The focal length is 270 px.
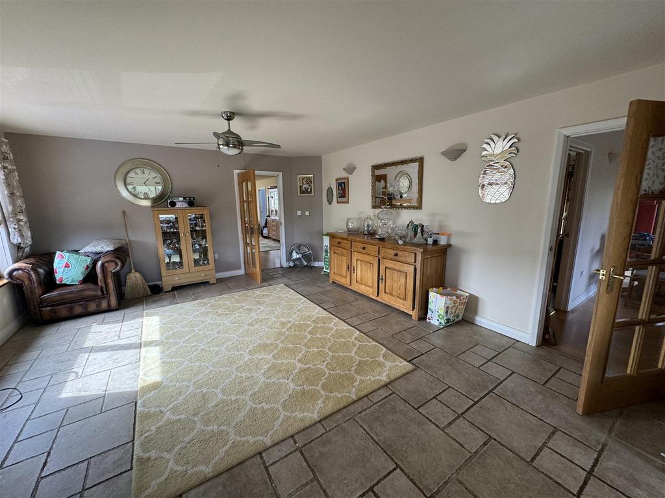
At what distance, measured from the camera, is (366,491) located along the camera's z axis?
137 centimetres

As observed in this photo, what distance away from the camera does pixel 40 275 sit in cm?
315

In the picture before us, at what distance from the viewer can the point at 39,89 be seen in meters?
2.16

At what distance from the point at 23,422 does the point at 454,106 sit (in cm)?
435

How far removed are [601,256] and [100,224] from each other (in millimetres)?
7554

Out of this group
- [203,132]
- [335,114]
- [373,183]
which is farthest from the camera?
[373,183]

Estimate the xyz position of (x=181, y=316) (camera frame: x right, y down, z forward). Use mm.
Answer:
(-1929, 867, 3387)

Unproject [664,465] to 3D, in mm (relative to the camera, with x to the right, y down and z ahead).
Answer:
(1844, 1205, 1475)

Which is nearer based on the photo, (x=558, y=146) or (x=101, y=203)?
(x=558, y=146)

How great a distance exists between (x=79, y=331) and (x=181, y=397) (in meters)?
2.02

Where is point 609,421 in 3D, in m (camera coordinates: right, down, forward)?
(1.85, 1.16, 1.77)

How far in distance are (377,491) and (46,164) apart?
5342 mm

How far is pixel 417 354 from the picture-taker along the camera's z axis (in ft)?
8.33

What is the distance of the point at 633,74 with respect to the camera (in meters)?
1.97

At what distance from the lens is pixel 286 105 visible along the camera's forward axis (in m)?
2.60

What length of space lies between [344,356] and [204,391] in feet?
3.95

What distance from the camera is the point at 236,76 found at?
1985 millimetres

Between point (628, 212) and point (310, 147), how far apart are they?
4049 millimetres

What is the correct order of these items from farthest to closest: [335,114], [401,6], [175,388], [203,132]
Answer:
1. [203,132]
2. [335,114]
3. [175,388]
4. [401,6]

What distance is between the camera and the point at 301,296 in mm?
4023

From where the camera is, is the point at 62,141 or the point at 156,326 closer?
the point at 156,326

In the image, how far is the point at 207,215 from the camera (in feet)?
14.8

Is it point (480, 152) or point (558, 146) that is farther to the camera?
point (480, 152)
